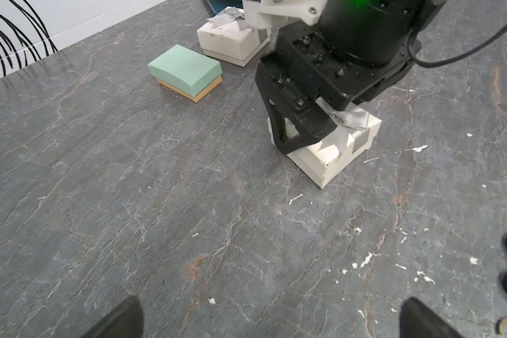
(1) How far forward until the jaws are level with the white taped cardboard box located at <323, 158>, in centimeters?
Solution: About 13.1 centimeters
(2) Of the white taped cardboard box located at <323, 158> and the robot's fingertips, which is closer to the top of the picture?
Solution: The white taped cardboard box located at <323, 158>
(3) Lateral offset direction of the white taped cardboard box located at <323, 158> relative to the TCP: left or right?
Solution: Right
